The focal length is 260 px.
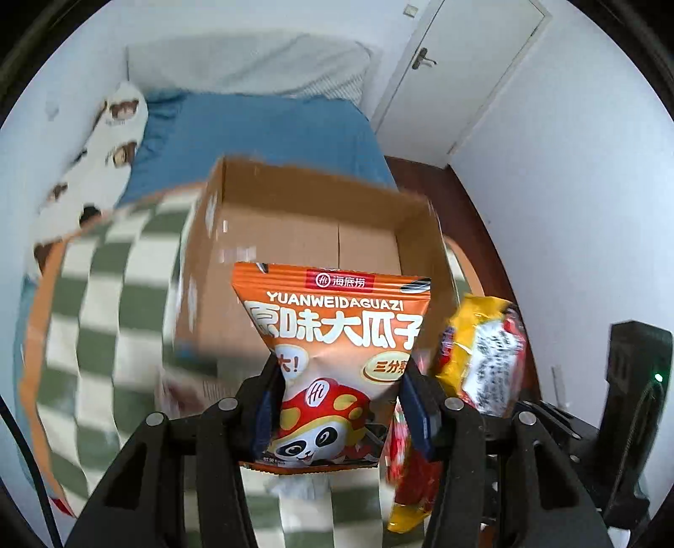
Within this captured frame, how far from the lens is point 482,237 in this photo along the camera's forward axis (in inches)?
77.33

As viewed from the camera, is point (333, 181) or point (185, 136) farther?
point (185, 136)

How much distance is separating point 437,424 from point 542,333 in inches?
81.12

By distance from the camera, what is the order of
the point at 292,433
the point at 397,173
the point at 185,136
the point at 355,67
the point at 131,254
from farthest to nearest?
the point at 397,173, the point at 355,67, the point at 185,136, the point at 131,254, the point at 292,433

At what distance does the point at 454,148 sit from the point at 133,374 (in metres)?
2.811

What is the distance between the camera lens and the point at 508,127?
1.524 m

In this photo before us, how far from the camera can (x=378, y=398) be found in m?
0.097

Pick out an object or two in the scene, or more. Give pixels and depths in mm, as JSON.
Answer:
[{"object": "orange sunflower-seed packet", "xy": [337, 337], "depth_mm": 91}, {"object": "open brown cardboard box", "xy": [320, 236], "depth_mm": 386}]

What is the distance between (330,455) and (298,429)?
0.023m

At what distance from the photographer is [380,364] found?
9.3 cm

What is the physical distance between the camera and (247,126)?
3.381 ft

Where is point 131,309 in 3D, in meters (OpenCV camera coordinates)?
(-0.274, 0.042, 0.266)

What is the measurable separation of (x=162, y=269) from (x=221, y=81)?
1372mm

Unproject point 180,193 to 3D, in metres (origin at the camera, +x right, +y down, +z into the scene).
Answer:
(-0.284, -0.157, 0.395)

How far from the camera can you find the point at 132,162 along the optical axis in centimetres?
74.1

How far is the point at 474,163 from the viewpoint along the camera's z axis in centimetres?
197.7

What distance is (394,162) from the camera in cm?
205.5

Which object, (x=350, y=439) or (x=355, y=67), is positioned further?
(x=355, y=67)
